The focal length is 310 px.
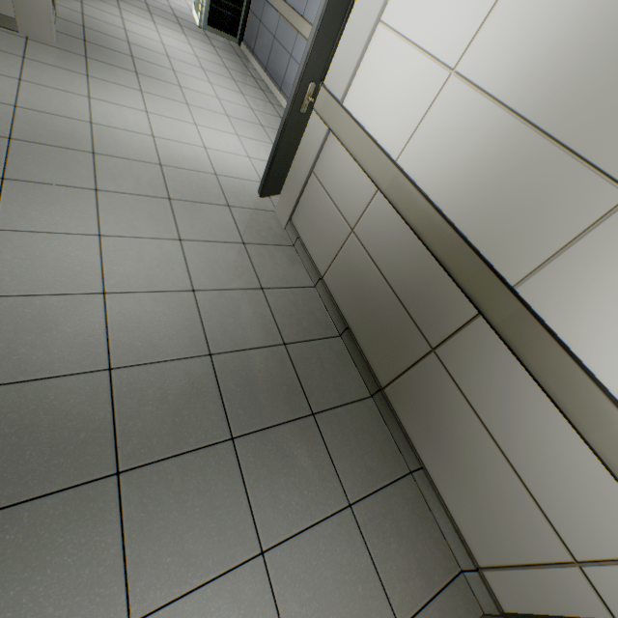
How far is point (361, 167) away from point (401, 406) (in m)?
1.55

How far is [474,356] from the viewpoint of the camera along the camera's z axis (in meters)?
1.53

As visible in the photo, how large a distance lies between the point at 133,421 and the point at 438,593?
1.71 m

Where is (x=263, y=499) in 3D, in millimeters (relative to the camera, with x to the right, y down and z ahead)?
(-218, 907, 1470)

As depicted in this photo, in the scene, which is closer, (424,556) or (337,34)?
(424,556)

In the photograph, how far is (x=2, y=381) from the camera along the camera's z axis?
134 centimetres

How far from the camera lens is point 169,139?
3.13 meters

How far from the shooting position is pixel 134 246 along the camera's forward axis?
2.10m

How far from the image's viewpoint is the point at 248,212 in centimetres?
289

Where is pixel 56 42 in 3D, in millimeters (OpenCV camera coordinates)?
(-2811, -2972, 3439)

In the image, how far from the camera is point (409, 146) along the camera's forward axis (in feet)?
5.78

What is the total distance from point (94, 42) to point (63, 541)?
523 cm

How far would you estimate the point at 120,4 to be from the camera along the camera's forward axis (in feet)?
16.8

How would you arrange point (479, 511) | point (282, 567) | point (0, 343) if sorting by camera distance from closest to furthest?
1. point (282, 567)
2. point (0, 343)
3. point (479, 511)

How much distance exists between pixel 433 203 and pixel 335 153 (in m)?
1.03

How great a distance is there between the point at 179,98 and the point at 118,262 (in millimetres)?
2957

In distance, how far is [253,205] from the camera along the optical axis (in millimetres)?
3008

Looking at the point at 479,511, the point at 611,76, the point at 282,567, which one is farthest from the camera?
the point at 479,511

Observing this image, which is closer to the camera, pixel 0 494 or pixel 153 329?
pixel 0 494

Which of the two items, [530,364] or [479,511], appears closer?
[530,364]

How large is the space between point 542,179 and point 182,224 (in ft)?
7.46

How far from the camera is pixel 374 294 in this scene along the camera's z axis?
6.79 ft

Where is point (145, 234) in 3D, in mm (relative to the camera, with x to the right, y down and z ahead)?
(-1170, -535, 2209)
